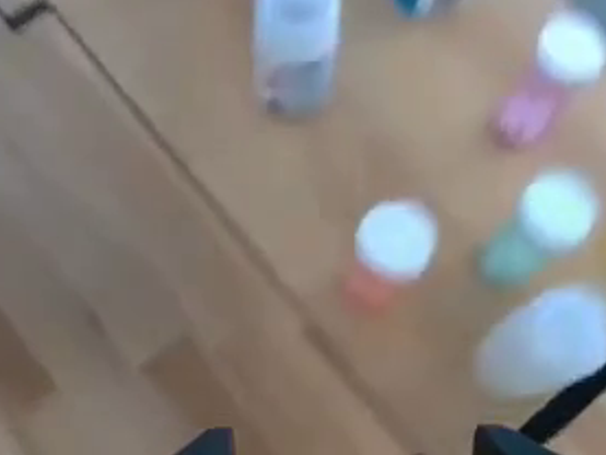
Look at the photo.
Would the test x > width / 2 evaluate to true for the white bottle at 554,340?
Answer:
yes
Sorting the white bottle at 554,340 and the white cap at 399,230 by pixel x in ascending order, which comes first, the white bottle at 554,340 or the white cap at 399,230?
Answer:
the white cap
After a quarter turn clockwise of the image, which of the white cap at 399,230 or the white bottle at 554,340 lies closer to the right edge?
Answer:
the white cap
